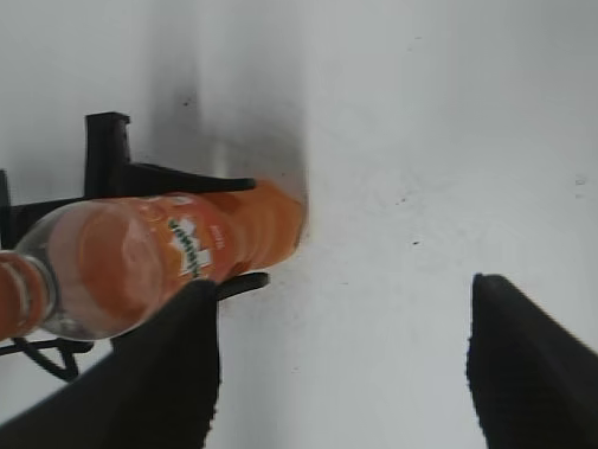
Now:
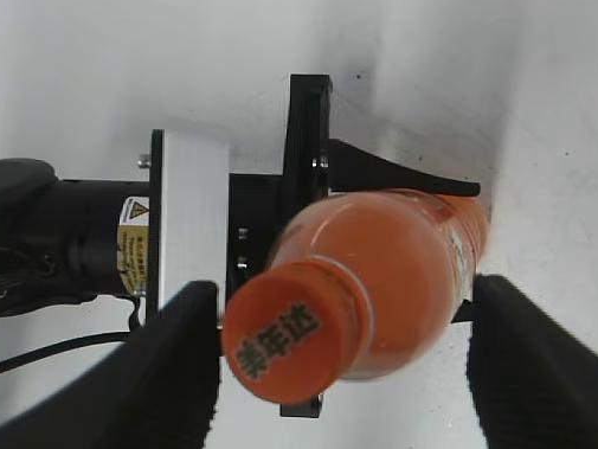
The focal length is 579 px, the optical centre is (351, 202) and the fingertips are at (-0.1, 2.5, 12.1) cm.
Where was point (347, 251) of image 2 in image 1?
[41, 244]
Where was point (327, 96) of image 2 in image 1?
[120, 128]
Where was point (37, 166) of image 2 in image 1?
out of view
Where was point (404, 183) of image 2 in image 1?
[174, 186]
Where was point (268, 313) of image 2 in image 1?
out of view
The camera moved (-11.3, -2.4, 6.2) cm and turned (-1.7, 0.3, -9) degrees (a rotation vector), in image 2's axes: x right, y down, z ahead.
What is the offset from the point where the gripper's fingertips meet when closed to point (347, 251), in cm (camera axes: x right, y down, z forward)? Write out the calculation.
In image 1: (41, 244)
Lens distortion: small
Without the rotation = (41, 244) rotated by (1.7, -0.3, 9) degrees = (36, 178)
Shift in x = 36 - 347 = -311 px
Pixels from centre = 36 - 351 = -315 px
Depth = (focal length × move right - pixels from centre × move ahead) / shift = (579 × (-11.3) - (-315) × 6.2) / (-311) = (-6542.7 - (-1953)) / (-311) = -4589.7 / (-311) = 14.8 cm
Right of the camera = (x - centre x) × depth / focal length = (347 - 351) × 14.8 / 579 = -0.1 cm
Down from the camera = (y - centre y) × depth / focal length = (251 - 202) × 14.8 / 579 = 1.3 cm
Offset = (right, down, depth) - fingertips = (-0.1, 1.3, 14.8) - (-0.1, 2.5, 12.1) = (0.0, -1.2, 2.7) cm
Would the fingertips close on that exact spot? no
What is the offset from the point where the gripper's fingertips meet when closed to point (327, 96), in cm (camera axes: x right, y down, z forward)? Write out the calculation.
In image 1: (120, 128)
Lens distortion: small
Without the rotation = (120, 128) rotated by (1.7, -0.3, 9) degrees = (131, 75)
Shift in x = 131 - 327 = -196 px
Pixels from centre = 131 - 351 = -220 px
Depth = (focal length × move right - pixels from centre × move ahead) / shift = (579 × (-11.3) - (-220) × 6.2) / (-196) = (-6542.7 - (-1364)) / (-196) = -5178.7 / (-196) = 26.4 cm
Right of the camera = (x - centre x) × depth / focal length = (327 - 351) × 26.4 / 579 = -1.1 cm
Down from the camera = (y - centre y) × depth / focal length = (96 - 202) × 26.4 / 579 = -4.8 cm
Offset = (right, down, depth) - fingertips = (-1.1, -4.8, 26.4) - (-0.1, 2.5, 12.1) = (-1.0, -7.3, 14.3) cm
Would the fingertips close on that exact spot? no
